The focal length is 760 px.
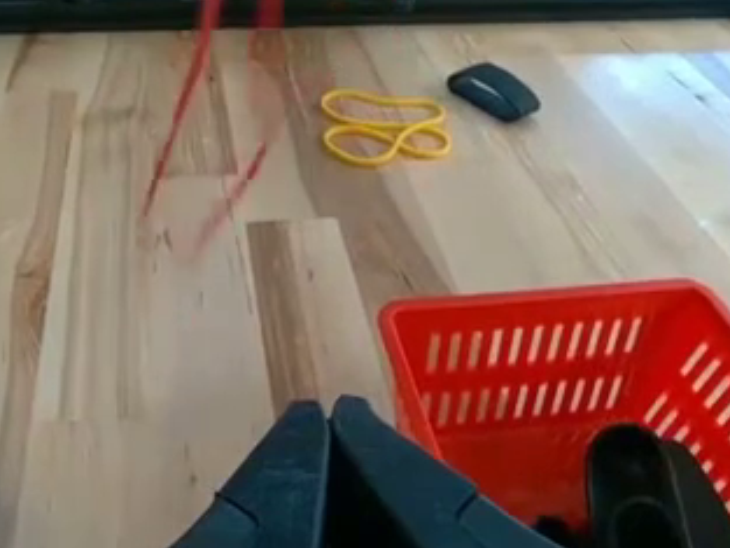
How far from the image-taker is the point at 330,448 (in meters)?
0.086

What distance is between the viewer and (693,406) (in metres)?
0.262

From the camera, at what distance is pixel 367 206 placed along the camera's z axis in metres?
0.377

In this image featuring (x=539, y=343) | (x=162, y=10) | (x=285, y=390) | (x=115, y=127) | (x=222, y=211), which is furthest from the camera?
(x=162, y=10)

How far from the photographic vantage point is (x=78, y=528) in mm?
228

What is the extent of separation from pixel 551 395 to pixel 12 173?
10.92 inches

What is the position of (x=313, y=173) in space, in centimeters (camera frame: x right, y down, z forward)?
(-2.8, -5.2, 39.4)

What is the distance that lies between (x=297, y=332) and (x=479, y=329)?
85mm

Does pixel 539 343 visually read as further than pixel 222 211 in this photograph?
No

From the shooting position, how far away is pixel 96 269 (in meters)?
0.320

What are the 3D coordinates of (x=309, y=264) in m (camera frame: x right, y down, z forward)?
(-0.026, -0.004, 0.340)

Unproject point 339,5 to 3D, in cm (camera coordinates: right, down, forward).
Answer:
(-2.0, -18.5, 53.3)

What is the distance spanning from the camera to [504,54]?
1.727ft

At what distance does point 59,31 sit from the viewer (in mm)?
492

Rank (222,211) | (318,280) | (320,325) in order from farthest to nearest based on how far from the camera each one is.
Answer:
(222,211) > (318,280) > (320,325)

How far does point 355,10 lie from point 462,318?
0.354 metres

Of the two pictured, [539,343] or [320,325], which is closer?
[539,343]

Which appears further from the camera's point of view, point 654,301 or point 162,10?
point 162,10

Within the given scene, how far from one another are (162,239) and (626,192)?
9.37 inches

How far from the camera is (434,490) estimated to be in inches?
2.97

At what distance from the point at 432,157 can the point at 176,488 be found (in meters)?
0.238

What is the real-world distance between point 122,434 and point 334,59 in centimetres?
31.7

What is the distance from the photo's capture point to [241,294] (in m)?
0.318
